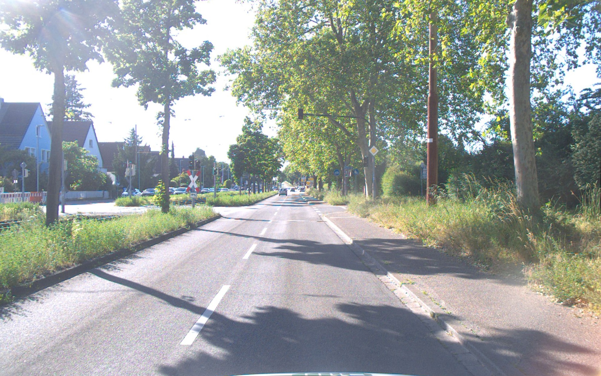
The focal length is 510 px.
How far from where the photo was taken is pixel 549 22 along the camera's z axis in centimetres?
472

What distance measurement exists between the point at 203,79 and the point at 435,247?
44.5ft

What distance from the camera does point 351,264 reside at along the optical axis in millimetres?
10247

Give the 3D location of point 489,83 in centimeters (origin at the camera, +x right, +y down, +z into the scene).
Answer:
(544, -285, 1499)

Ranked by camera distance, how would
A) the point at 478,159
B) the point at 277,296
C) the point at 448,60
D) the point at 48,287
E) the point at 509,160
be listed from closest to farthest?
the point at 277,296 → the point at 48,287 → the point at 448,60 → the point at 509,160 → the point at 478,159

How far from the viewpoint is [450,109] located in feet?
107

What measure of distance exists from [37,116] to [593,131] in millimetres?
60524

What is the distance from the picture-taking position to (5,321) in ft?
19.0

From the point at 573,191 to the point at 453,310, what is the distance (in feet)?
49.4

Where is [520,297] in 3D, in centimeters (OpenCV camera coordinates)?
(281, 140, 661)

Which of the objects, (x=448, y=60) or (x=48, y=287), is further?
(x=448, y=60)

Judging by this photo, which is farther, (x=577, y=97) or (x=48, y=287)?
(x=577, y=97)

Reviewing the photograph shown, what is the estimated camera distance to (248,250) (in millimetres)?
12386

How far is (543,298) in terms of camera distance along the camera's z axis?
21.2ft

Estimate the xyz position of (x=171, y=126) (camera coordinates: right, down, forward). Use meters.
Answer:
(-5.67, -2.35, 21.44)

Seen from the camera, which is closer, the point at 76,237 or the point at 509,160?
the point at 76,237

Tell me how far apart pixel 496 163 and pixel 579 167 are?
7556 mm

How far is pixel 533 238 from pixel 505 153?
61.0ft

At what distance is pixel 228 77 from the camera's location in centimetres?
3214

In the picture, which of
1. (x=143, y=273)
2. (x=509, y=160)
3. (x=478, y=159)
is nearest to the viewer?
(x=143, y=273)

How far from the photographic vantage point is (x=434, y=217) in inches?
530

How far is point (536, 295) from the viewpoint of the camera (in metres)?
6.65

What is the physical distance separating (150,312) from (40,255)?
320cm
